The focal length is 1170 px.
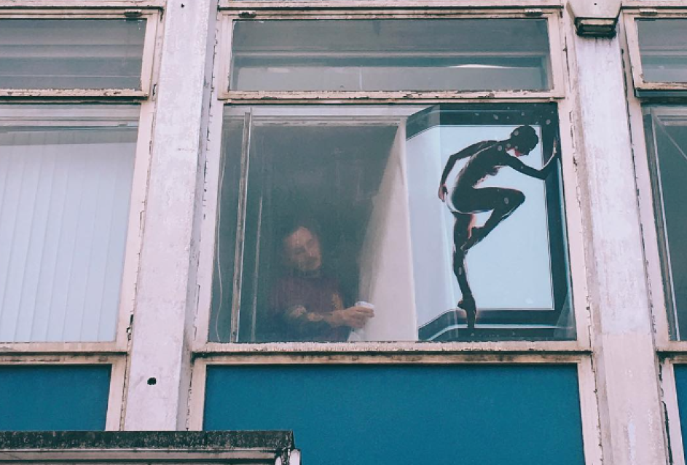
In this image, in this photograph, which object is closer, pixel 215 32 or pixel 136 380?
pixel 136 380

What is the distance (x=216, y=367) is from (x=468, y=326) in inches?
50.4

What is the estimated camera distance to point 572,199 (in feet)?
20.3

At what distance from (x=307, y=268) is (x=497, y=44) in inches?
69.3

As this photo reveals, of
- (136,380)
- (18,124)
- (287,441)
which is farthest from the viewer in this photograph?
(18,124)

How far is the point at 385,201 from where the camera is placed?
6358 millimetres

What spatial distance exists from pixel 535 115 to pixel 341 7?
1313 millimetres

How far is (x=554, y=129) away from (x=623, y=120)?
38 cm

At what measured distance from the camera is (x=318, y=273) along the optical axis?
243 inches

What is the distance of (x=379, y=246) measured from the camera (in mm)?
6219

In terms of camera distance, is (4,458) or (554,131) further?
(554,131)

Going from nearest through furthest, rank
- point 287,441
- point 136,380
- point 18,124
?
point 287,441 → point 136,380 → point 18,124

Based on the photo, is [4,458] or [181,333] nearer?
[4,458]

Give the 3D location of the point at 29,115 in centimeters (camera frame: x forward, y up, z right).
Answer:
(666, 66, -177)

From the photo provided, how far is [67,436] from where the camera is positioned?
431cm

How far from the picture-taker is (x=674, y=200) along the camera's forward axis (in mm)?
6206

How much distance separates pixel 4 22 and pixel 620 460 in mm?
4246

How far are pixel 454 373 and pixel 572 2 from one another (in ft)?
7.67

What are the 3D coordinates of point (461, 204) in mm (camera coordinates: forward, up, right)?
(6311, 153, 636)

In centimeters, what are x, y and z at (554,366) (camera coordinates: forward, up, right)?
(570, -65, 103)

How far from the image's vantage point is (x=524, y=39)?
674cm

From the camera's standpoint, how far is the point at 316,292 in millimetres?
6089

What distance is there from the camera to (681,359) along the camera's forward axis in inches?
222
